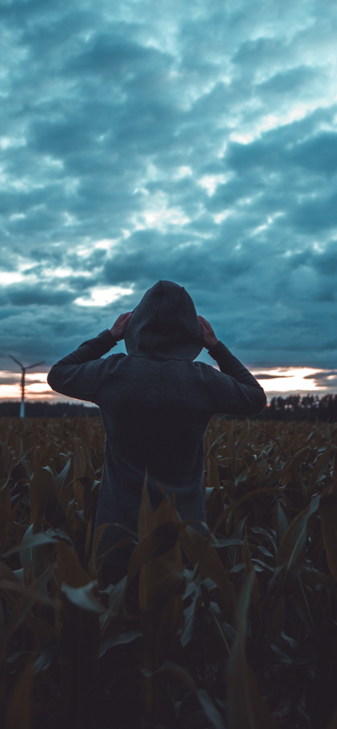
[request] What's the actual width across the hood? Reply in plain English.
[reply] The hood measures 0.9 ft across.
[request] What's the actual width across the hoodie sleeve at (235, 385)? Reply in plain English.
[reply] To fit around the hoodie sleeve at (235, 385), the fingers should spread 0.5 ft.
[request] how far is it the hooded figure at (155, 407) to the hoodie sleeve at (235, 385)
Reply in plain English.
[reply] The segment joining the hooded figure at (155, 407) and the hoodie sleeve at (235, 385) has a length of 1.1 ft.
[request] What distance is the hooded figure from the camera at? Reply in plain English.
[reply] The hooded figure has a depth from the camera of 6.2 ft.
